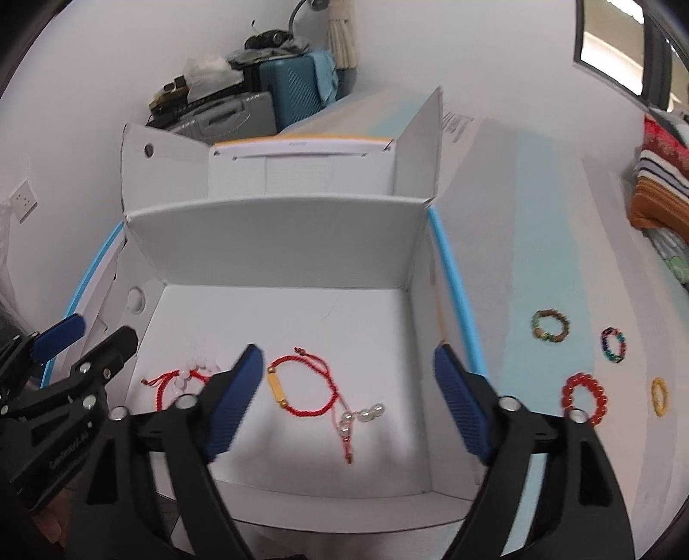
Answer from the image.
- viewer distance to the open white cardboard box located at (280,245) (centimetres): 25.7
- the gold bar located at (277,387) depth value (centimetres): 22.3
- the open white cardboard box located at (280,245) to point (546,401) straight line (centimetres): 32.6
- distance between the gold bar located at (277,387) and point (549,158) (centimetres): 101.4
